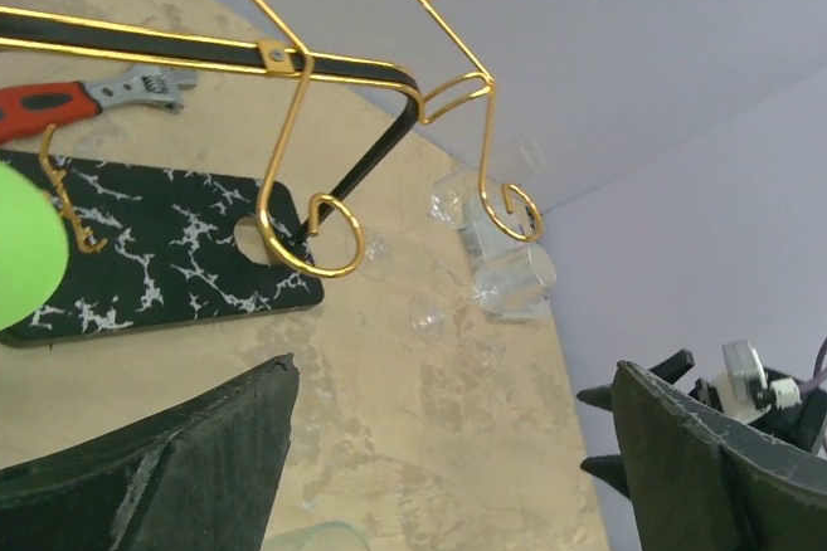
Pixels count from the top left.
**If the photo were rotated a quarter turn counterclockwise, would the green ball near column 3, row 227 end up nearer the top or bottom?**
bottom

**If the camera turned away from the green ball by mistake, from which edge of the view would the green ball leave, left or right?**
left

